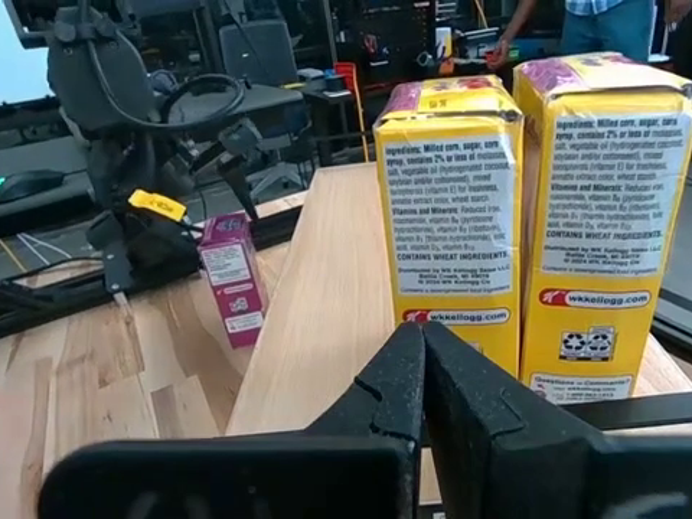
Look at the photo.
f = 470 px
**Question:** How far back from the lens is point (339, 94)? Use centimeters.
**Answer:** It's roughly 244.7 cm from the lens.

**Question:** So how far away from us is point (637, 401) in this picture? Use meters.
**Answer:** About 0.140 m.

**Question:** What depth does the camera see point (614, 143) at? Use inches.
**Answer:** Roughly 4.8 in from the viewpoint.

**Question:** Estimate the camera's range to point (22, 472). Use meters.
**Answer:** That's 0.400 m.

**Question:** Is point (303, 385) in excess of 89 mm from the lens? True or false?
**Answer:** true

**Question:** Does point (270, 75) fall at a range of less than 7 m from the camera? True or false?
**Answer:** true

